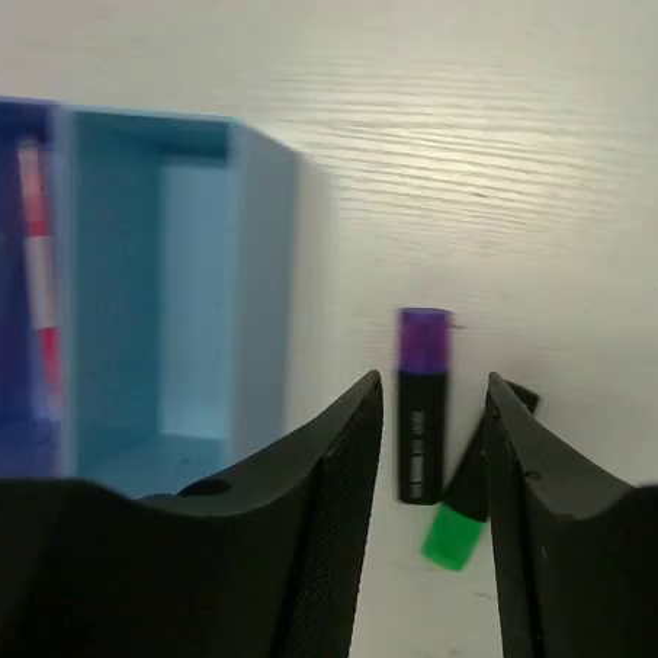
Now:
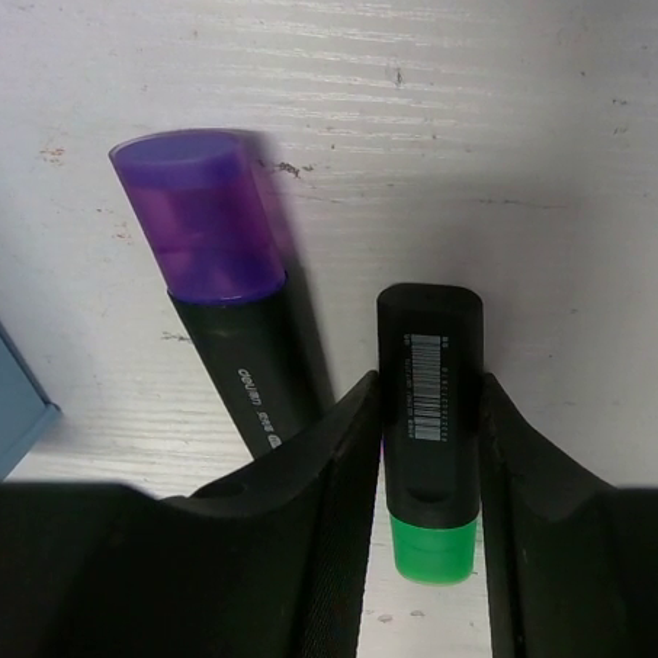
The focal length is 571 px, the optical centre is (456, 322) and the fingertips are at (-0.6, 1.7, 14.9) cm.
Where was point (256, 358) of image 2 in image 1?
[424, 404]
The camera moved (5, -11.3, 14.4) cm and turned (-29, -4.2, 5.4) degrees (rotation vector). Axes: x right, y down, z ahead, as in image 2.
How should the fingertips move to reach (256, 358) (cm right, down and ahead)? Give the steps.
Match in image 1: (424, 404)
Lens distortion: small
Without the rotation = (424, 404) rotated by (29, 4.2, -5.4) degrees = (460, 106)
Disparity in y = 106 - 358 = -252 px
Pixels from centre = 106 - 322 = -216 px
Depth = (focal length · move down - pixels from centre · move ahead) / disparity = (571 · (-11.3) - (-216) · 14.4) / (-252) = (-6452.3 - (-3110.4)) / (-252) = -3341.9 / (-252) = 13.3 cm
Right of the camera = (x - centre x) · depth / focal length = (256 - 456) · 13.3 / 571 = -4.7 cm
Down from the camera = (y - centre y) · depth / focal length = (358 - 322) · 13.3 / 571 = 0.8 cm
From the fingertips = (right, down, depth) - fingertips = (-4.7, 0.8, 13.3) - (-0.6, 1.7, 14.9) = (-4.1, -0.9, -1.6) cm
Between the fingers? maybe
